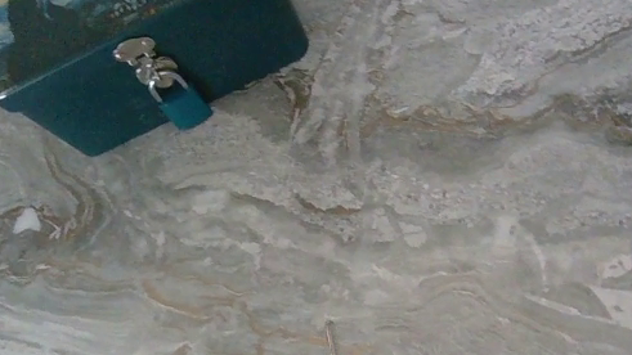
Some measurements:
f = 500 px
Query: To be placed on the box near (209, 4), does the padlock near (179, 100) have to go down or up in the frame?
Options: up | down
Result: up
Query: Quick check: is the padlock narrow enough for fingers that open to 5 cm?
Options: Yes | No
Result: Yes
Query: Should the padlock be slid right or left to be centred horizontally, assuming the camera doesn't move?
Options: right | left
Result: right
Query: Does the box near (209, 4) need moving right or left to be centred horizontally in the frame?
Options: left | right
Result: right
